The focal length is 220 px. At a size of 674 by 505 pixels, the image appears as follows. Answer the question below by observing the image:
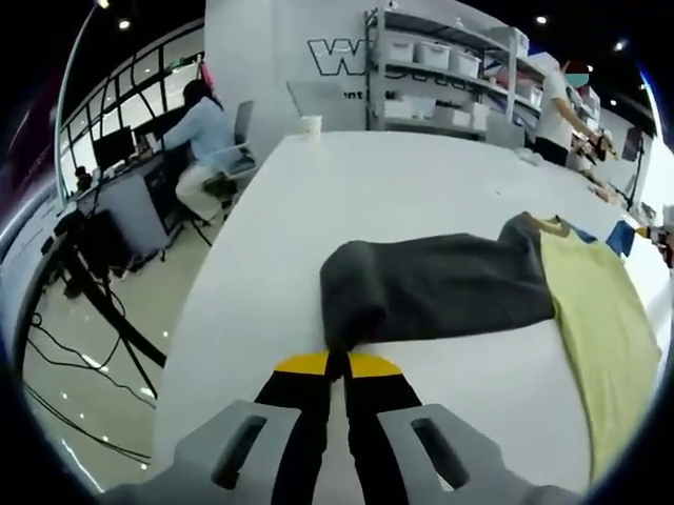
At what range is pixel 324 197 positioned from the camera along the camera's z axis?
1.080ft

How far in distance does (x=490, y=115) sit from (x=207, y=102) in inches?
103.49

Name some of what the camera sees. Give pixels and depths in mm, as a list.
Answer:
- paper cup (310,125): 628 mm
- white table (400,200): 318 mm
- dark grey sleeve (433,288): 179 mm
- seated person (204,126): 1206 mm

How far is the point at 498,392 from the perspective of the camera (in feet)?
0.353

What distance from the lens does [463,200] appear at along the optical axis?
0.323m

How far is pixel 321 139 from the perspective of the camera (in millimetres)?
689

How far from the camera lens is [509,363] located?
0.405 feet

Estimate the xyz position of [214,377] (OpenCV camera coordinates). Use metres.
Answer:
(-0.094, 0.093, 0.127)

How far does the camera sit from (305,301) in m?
0.184

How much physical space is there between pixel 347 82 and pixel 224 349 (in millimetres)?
2550

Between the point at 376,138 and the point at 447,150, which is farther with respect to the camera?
the point at 376,138

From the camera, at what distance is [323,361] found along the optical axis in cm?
9.6

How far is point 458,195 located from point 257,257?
32.8cm

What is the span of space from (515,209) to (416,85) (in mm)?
2468

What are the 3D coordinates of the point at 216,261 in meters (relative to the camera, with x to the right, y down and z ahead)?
(-0.141, 0.010, 0.224)

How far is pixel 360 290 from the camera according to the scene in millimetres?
162

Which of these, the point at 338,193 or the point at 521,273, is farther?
the point at 338,193

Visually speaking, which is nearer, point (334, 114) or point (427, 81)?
point (334, 114)
